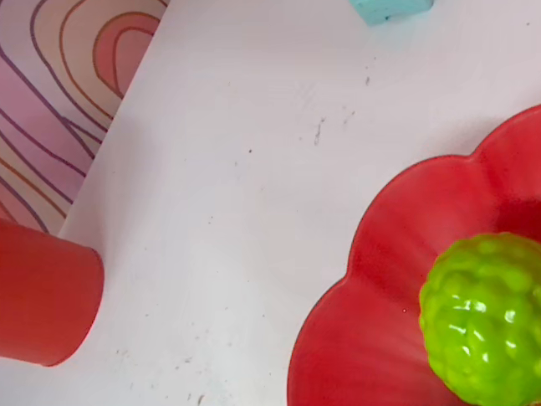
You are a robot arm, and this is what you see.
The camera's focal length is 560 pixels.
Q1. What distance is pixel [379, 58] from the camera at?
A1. 42.5 cm.

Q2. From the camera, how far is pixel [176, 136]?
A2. 57.6 cm.

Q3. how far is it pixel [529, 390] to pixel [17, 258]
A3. 43.3 cm.

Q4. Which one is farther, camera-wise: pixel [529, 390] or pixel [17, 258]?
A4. Pixel [17, 258].

